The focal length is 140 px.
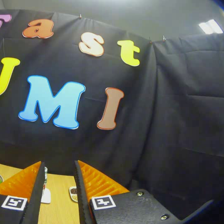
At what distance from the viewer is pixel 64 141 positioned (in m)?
0.70

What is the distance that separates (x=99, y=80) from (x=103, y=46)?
0.870ft

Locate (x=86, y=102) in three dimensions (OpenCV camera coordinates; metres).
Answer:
(-0.141, -0.057, 0.745)

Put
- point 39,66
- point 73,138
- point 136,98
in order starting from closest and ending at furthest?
point 39,66 → point 73,138 → point 136,98

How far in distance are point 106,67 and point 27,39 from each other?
1.667 feet

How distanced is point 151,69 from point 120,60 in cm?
24.5

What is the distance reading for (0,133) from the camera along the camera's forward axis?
1.726ft

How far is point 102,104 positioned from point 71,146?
316 mm

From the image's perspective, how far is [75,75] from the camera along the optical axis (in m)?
0.71

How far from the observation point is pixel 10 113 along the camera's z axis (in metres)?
0.55

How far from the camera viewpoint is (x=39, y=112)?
0.63 meters

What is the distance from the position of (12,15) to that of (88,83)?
75.6 cm

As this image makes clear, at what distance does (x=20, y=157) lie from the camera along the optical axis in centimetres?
58.2

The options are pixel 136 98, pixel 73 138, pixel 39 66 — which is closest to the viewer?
pixel 39 66

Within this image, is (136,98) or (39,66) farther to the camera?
(136,98)

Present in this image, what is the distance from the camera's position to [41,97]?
0.63m

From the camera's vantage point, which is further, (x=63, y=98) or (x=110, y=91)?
(x=110, y=91)

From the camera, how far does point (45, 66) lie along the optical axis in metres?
0.63

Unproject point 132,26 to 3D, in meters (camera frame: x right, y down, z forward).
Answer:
(0.245, -0.761, 0.897)

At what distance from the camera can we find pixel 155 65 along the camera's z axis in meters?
0.95

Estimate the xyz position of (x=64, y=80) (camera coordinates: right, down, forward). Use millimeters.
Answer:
(-245, -198, 681)

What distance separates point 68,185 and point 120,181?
16.89 inches
